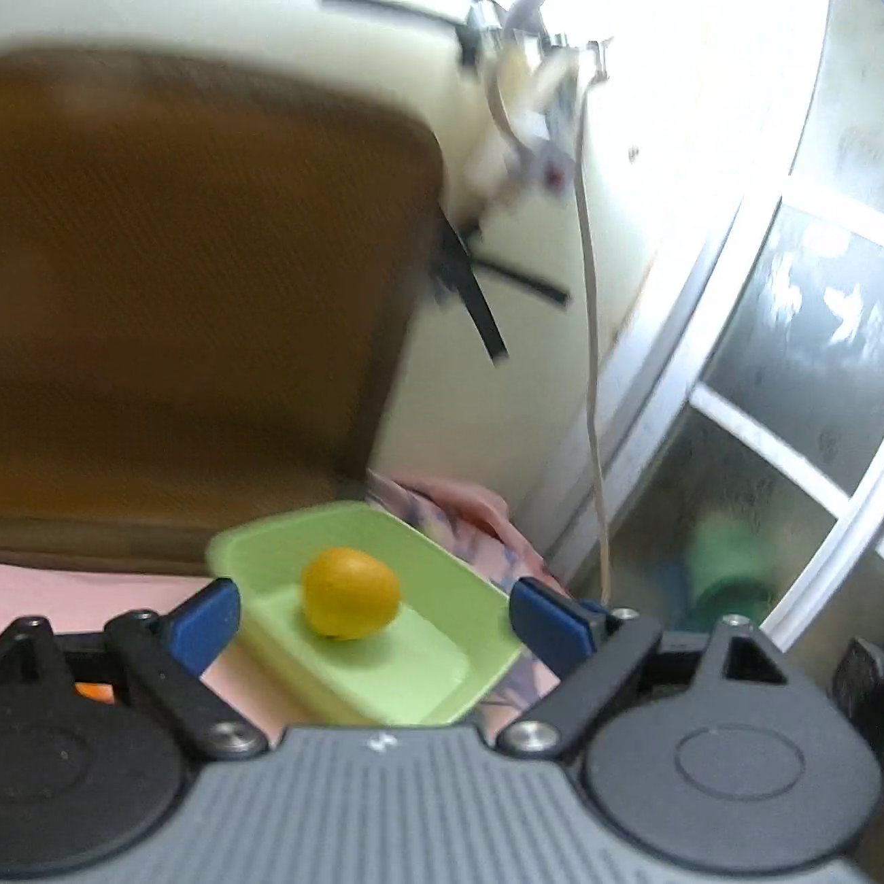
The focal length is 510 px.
Please tell me whether the light green plastic tub at pixel column 438, row 558 or the thing at pixel column 166, row 307 is farther from the camera.
I'd go with the light green plastic tub.
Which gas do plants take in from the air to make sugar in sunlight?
Plants take in carbon dioxide to make sugar in sunlight.
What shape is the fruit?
The fruit is round, roughly like a ball.
I'm wondering how far the thing at pixel column 166, row 307 is from the yellow-orange citrus fruit at pixel column 351, row 593.
About 21.6 cm apart.
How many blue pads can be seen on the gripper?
There are two blue pads on the gripper.
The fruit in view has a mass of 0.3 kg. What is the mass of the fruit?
0.3 kg
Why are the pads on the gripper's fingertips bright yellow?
The pads on the gripper's fingertips are blue, not yellow.
